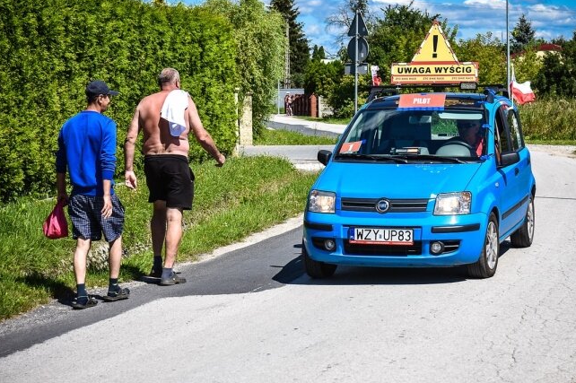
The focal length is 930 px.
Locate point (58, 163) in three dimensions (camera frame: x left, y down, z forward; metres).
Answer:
(1.89, -0.23, 7.72)

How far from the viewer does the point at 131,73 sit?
16647 mm

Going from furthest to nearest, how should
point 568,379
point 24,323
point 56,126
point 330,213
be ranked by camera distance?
point 56,126 → point 330,213 → point 24,323 → point 568,379

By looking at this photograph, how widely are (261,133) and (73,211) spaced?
88.0 feet

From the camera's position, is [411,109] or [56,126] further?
[56,126]

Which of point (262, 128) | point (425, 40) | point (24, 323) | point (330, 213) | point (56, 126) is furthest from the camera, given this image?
point (262, 128)

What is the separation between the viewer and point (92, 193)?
7.60 metres

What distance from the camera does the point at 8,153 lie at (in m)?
12.5

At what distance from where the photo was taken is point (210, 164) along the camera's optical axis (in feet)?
63.6

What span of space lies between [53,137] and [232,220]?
326 centimetres

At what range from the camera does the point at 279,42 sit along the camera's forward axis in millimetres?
34260

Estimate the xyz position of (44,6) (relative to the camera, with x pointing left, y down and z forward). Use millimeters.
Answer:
(3563, -2705, 13703)

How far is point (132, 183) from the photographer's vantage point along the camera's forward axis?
26.7 ft

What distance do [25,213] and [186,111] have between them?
335cm

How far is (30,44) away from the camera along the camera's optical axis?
1339 cm

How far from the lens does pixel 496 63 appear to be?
5952 cm

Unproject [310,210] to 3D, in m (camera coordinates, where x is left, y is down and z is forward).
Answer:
(-0.21, 0.17, 8.56)

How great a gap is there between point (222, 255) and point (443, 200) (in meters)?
3.09

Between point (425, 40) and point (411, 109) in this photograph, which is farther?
point (425, 40)

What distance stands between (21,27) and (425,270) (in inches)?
280

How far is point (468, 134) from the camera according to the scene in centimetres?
930

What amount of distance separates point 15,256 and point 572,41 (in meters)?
71.4
